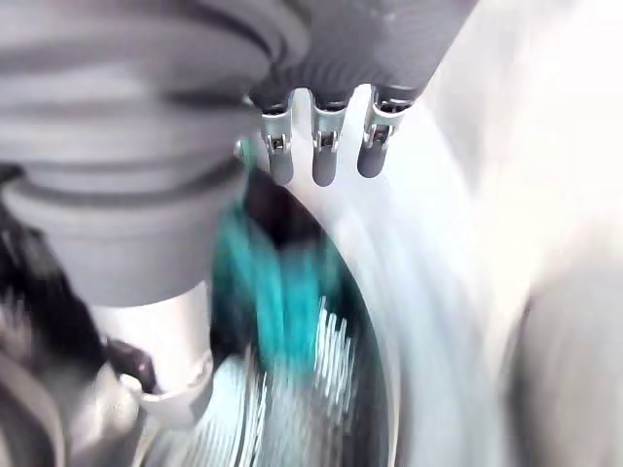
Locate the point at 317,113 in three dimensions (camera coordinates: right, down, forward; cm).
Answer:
(1.0, -6.4, 14.7)

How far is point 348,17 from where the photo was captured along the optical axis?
6.5 centimetres

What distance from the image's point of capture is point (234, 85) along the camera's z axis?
0.055 meters

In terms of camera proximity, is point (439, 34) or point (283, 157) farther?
point (283, 157)

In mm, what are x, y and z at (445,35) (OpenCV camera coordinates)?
(36, -51, 74)

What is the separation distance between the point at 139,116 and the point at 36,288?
0.117m

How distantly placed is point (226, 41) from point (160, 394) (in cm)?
7.6

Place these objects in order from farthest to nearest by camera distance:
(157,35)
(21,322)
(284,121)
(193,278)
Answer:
1. (284,121)
2. (21,322)
3. (193,278)
4. (157,35)

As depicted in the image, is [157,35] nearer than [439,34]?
Yes

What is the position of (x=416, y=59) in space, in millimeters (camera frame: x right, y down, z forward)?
(32, -50, 83)

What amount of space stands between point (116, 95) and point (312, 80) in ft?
0.200

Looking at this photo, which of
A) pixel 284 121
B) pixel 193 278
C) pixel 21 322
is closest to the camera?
pixel 193 278

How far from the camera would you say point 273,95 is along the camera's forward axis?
0.355ft

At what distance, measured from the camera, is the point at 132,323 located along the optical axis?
0.205 ft

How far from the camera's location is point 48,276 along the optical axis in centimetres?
12.5

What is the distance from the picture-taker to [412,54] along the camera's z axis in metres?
0.080

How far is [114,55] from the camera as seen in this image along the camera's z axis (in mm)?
41

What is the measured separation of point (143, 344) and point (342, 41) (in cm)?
8.2

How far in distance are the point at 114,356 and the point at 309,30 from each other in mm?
81

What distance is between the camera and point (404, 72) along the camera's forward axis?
0.087 m

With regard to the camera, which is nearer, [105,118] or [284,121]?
[105,118]

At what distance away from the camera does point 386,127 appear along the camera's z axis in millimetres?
143
